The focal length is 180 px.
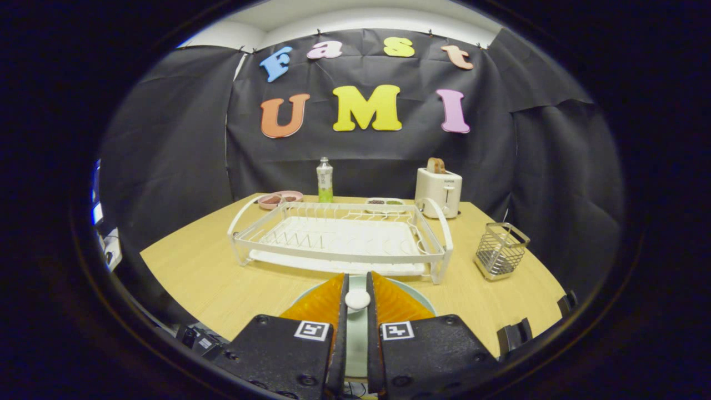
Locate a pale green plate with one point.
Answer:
(424, 300)

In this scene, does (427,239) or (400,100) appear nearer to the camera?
(427,239)

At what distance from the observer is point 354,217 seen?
573mm

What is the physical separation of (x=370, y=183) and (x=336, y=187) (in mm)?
174

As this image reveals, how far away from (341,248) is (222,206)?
911mm

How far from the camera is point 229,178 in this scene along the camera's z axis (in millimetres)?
868

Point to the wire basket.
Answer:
[501,250]

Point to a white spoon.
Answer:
[357,299]

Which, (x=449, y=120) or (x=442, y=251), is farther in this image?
(x=449, y=120)

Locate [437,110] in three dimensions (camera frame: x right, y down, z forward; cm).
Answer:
(40.1, -56.3, 73.8)

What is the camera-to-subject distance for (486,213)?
2.865ft

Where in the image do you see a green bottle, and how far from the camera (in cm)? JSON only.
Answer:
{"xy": [324, 180], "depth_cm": 62.9}

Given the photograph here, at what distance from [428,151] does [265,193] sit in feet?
3.005

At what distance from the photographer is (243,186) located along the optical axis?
90.5 cm

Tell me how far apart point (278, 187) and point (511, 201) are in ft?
4.494

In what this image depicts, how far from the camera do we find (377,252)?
0.363m

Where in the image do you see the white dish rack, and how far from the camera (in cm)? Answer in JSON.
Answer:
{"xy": [339, 240], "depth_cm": 41.2}

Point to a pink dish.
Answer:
[280,199]

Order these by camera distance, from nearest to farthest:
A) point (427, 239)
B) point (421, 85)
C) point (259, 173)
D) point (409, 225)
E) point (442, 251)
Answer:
point (442, 251)
point (427, 239)
point (409, 225)
point (421, 85)
point (259, 173)

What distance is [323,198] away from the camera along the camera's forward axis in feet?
2.158

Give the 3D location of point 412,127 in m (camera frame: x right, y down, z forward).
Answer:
(0.260, -0.441, 0.784)

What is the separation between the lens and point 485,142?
75.3 cm

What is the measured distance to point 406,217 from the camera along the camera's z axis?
1.879 ft
